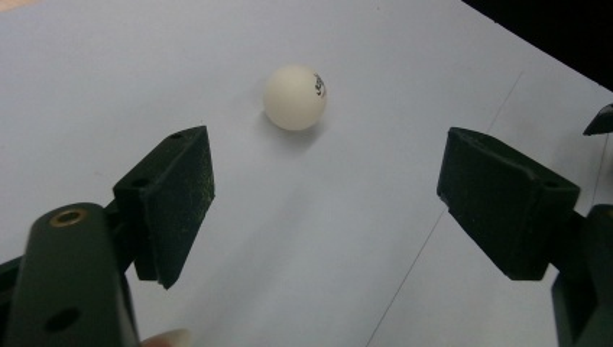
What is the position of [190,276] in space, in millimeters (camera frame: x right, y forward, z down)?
(-55, 149, 49)

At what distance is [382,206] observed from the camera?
19.6 cm

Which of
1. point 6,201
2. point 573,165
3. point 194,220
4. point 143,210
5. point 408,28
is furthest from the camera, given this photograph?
point 408,28

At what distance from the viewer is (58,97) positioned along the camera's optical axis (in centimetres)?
18.2

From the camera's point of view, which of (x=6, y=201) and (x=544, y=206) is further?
(x=6, y=201)

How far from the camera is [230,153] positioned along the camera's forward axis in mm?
188

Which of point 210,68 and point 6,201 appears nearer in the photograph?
point 6,201

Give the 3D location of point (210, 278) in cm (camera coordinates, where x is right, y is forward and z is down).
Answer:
(-4.6, 15.1, 5.1)

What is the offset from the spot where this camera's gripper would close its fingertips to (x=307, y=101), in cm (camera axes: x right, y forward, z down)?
(-0.4, 7.3, -3.6)

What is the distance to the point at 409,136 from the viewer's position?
0.761 feet

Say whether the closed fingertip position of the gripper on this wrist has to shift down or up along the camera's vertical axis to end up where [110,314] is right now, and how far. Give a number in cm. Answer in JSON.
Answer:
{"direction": "down", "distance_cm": 2.6}

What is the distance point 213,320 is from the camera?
0.14m

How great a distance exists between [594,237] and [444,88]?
9.22 inches

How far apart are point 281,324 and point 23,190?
142 millimetres

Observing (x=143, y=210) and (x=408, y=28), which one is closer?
(x=143, y=210)

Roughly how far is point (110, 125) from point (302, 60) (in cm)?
14.2

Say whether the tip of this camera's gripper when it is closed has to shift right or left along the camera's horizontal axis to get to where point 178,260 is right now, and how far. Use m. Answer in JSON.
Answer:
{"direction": "left", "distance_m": 0.039}

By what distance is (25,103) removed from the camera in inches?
6.92

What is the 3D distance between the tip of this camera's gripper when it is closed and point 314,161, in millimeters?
92

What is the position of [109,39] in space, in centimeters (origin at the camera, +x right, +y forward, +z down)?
(-13.4, 21.2, -9.1)

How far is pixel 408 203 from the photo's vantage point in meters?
0.20

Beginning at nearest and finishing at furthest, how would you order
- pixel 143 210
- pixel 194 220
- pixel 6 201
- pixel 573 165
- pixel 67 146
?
1. pixel 143 210
2. pixel 194 220
3. pixel 6 201
4. pixel 67 146
5. pixel 573 165

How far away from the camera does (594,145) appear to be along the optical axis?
0.28 metres

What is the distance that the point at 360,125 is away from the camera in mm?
225

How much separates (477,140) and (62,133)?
0.661 ft

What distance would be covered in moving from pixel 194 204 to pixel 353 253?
0.351ft

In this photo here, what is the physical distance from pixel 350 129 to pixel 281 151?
55 mm
